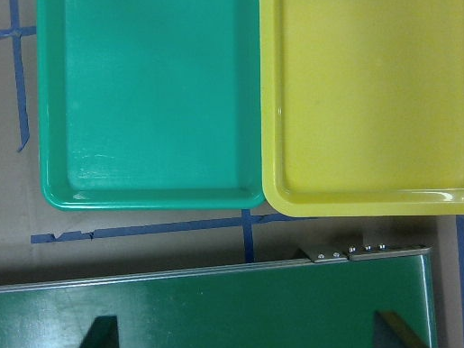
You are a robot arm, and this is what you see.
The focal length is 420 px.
### sideways move needed to align with the green tray at pixel (x=149, y=44)? In centimetres, please. A rough figure will do. Answer in JSON. Use signs: + is right.
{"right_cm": -8}

### Aligning with the yellow tray at pixel (x=381, y=44). Lateral correction? Vertical correction? In centimetres, please. A rough figure will do. Answer in JSON. Count right and down as positive.
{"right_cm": 17, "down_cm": -16}

### Based on the hand-eye camera, up or down to aim at the green tray at pixel (x=149, y=44)? Answer in JSON.
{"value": "up"}

